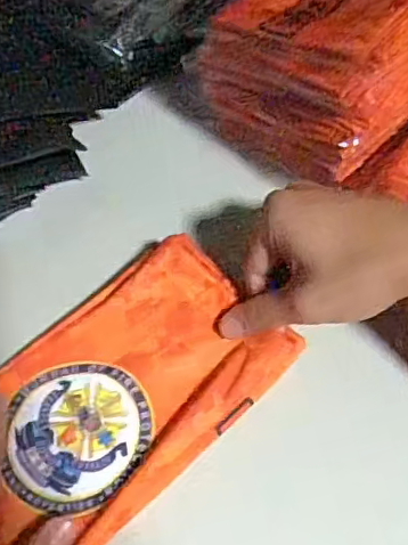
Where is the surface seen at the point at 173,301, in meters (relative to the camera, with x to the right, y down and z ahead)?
(-0.019, 0.018, 0.389)

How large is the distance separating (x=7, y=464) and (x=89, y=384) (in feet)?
0.204

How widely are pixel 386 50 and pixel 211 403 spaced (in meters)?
0.220

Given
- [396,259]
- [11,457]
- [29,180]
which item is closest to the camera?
[396,259]

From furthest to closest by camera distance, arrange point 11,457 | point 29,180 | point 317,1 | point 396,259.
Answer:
point 29,180, point 317,1, point 11,457, point 396,259

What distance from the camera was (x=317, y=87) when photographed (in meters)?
0.373

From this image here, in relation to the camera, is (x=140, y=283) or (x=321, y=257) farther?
(x=140, y=283)

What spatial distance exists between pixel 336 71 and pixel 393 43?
0.034 meters

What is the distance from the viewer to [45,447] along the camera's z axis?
0.358 meters

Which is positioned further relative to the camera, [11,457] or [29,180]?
[29,180]

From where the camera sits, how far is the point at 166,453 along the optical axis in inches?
13.79

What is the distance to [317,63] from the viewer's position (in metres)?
0.368

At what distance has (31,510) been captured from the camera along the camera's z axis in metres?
0.342

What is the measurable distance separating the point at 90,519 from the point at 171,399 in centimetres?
7.8

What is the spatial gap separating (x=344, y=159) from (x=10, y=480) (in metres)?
0.277

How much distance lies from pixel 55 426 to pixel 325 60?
10.25 inches

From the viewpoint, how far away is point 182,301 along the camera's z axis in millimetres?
389

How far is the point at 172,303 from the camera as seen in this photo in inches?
15.29

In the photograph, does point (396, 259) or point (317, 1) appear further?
point (317, 1)

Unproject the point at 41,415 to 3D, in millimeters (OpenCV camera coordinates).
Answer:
(-94, 83, 366)

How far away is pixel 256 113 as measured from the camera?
42.9 centimetres

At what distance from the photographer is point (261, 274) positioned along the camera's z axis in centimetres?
37.5

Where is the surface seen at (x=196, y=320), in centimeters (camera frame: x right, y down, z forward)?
(-0.5, 3.0, 38.7)
